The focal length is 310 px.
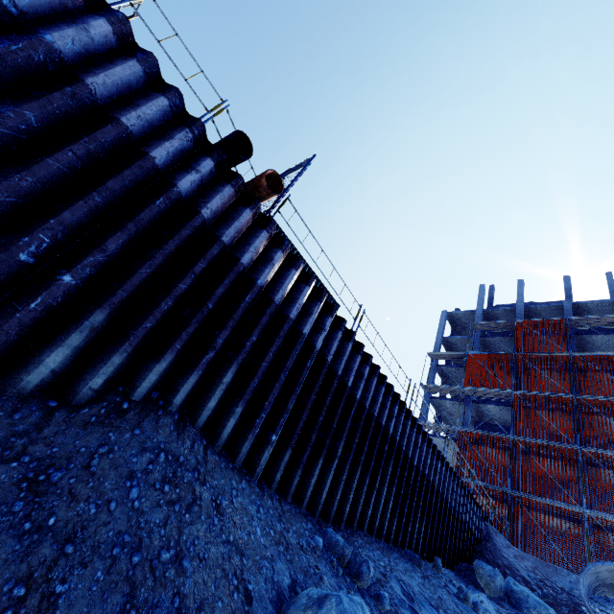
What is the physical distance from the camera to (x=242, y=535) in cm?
388

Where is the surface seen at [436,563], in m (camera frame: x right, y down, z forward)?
(3.72, 7.34, 8.78)

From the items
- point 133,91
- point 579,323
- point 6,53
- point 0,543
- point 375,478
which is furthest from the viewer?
point 579,323

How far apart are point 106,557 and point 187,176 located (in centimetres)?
468

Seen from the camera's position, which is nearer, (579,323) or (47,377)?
(47,377)

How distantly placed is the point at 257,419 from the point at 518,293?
38.8m

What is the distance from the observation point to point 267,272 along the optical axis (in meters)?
5.80

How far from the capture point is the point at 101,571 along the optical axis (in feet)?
8.14

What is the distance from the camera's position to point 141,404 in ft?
13.0

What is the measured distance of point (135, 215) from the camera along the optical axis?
4.16 metres

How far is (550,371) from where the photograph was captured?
2567 centimetres

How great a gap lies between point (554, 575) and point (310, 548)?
60.8ft

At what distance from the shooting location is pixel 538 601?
10.5 m

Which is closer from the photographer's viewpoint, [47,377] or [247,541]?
[47,377]

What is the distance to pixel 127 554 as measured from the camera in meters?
2.69

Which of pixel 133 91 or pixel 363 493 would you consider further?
pixel 363 493

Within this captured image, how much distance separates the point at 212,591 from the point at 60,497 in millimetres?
1698

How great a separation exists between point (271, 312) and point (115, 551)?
386 centimetres

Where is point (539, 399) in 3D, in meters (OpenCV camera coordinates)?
(19.42, 7.73, 25.62)

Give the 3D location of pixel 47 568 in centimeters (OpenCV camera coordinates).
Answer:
(-193, 194, 228)

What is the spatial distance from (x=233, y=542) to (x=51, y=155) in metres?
4.99

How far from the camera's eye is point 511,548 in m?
14.5

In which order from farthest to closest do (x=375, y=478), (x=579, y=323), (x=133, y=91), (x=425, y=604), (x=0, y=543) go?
(x=579, y=323) > (x=375, y=478) > (x=425, y=604) > (x=133, y=91) > (x=0, y=543)
